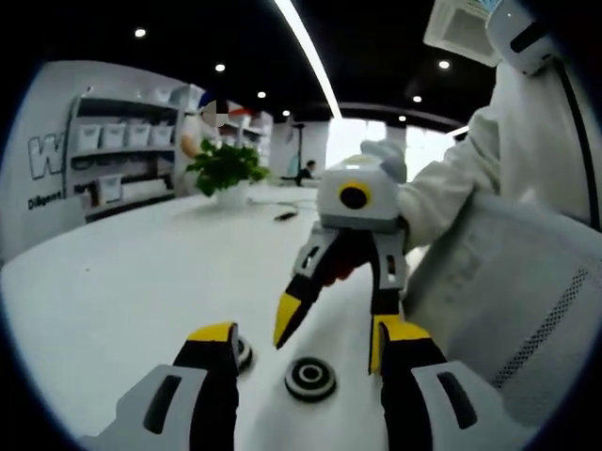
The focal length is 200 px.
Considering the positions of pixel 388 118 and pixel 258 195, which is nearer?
pixel 258 195

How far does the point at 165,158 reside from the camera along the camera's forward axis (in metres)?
2.203

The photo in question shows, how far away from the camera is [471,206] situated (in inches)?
8.30

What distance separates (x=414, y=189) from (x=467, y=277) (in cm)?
14.2

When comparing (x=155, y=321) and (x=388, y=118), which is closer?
(x=155, y=321)

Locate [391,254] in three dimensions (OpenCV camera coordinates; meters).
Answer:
(0.077, 0.022, 0.165)

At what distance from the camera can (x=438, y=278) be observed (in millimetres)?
239

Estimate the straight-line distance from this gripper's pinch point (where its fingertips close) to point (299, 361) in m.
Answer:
0.065

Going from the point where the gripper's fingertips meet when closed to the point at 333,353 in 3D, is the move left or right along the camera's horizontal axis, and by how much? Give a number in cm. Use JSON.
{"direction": "right", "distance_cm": 2.5}

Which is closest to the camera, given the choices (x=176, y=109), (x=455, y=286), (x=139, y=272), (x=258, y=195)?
(x=455, y=286)

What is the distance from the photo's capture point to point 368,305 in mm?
255

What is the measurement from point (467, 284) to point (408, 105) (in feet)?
15.666

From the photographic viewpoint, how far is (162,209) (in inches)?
30.90

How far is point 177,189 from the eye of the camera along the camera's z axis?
194.9cm

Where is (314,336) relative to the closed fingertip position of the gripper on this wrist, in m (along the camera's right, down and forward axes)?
(0.007, 0.060, 0.083)

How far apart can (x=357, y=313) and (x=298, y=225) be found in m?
0.418

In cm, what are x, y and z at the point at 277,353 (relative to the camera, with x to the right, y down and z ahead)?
(-2.7, 12.5, 17.2)

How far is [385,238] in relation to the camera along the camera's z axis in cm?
17.6

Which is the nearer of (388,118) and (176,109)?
(176,109)

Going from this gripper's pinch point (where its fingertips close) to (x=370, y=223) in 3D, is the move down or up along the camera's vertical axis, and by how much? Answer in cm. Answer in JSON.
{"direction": "up", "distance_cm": 6.5}

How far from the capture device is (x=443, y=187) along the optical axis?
22.1 centimetres

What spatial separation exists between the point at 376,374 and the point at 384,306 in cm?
7.8

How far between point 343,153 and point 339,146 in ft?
0.777

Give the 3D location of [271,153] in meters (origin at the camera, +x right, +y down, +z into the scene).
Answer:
(-0.852, -1.926, 4.746)

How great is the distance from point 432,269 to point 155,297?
41.8cm

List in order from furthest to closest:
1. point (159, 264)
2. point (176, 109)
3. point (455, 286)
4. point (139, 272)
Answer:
point (176, 109), point (159, 264), point (139, 272), point (455, 286)

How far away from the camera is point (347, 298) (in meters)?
0.272
